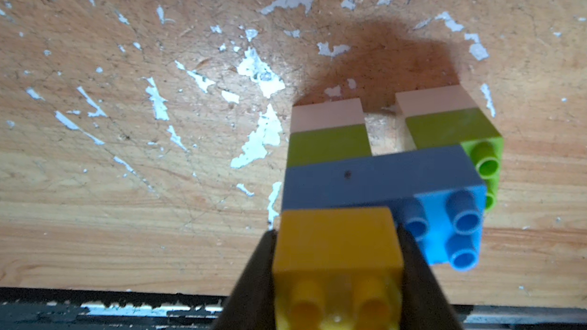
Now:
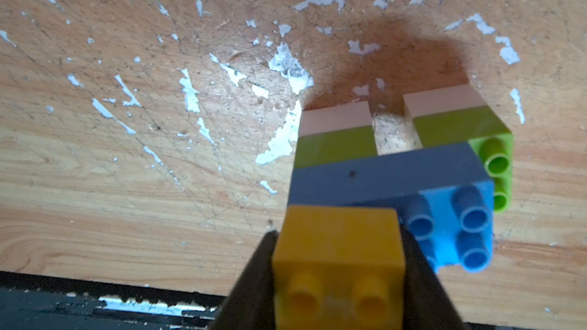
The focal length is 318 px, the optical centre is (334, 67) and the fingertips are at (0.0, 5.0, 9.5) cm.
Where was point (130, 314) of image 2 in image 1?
[115, 318]
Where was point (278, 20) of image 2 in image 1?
[244, 25]
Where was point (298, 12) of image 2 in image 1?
[265, 16]
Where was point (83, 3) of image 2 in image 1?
[35, 14]
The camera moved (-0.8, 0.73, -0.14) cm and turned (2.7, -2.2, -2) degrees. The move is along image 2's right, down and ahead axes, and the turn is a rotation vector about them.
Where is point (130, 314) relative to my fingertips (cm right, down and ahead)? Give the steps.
Match in image 1: (115, 318)
Lens distortion: small
Without the rotation = (115, 318) rotated by (-2.7, 2.2, 2) degrees = (116, 328)
Parallax in x = 116 - 130 = -14 px
Pixels from centre = 116 - 334 = -218 px
Depth = (focal length * move right - pixels from centre * move ahead) / parallax = (318 * (-0.8) - (-218) * (-0.14)) / (-14) = (-254.4 - 30.52) / (-14) = -284.92 / (-14) = 20.4 cm
Right of the camera: about -13.2 cm
Down from the camera: about 14.9 cm
Offset = (right, down, depth) - fingertips = (-13.2, 14.9, 20.4) - (0.0, 5.0, 9.5) = (-13.2, 9.9, 10.9) cm
Between the fingers? no
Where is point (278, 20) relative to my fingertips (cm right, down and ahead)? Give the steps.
Match in image 1: (244, 25)
Lens distortion: small
Without the rotation = (244, 25) rotated by (-2.7, 2.2, 2) degrees = (259, 38)
Parallax in x = 259 - 278 = -19 px
Pixels from centre = 259 - 334 = -75 px
Depth = (focal length * move right - pixels from centre * move ahead) / parallax = (318 * (-0.8) - (-75) * (-0.14)) / (-19) = (-254.4 - 10.5) / (-19) = -264.9 / (-19) = 13.9 cm
Right of the camera: about -2.5 cm
Down from the camera: about -1.9 cm
Offset = (right, down, depth) - fingertips = (-2.5, -1.9, 13.9) - (0.0, 5.0, 9.5) = (-2.5, -6.9, 4.4) cm
Between the fingers? no
